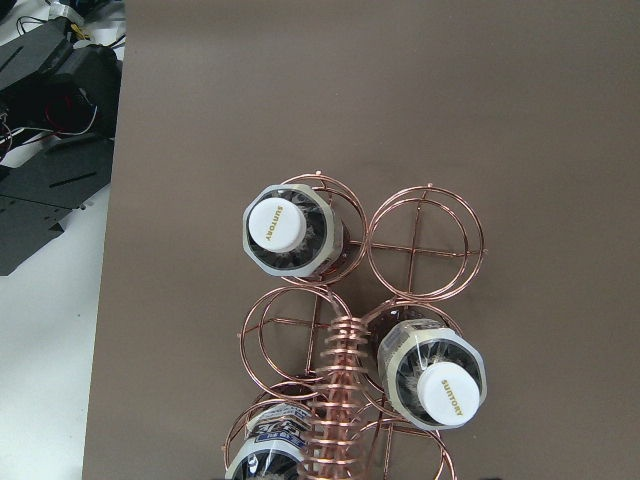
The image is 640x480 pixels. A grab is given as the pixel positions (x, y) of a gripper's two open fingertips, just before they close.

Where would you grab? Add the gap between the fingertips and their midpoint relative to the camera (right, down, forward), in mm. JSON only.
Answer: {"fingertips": [[235, 260], [356, 243]], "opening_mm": 82, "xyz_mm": [-17, 6, 311]}

